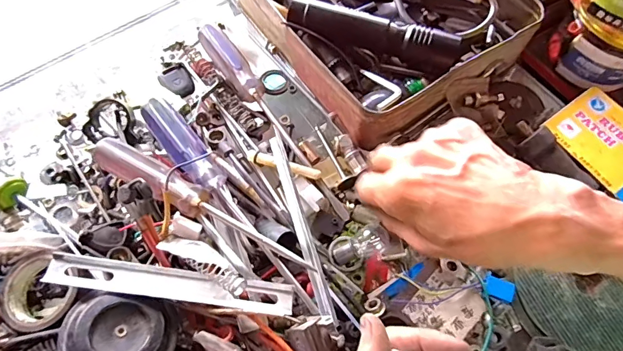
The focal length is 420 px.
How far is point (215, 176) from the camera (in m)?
0.310
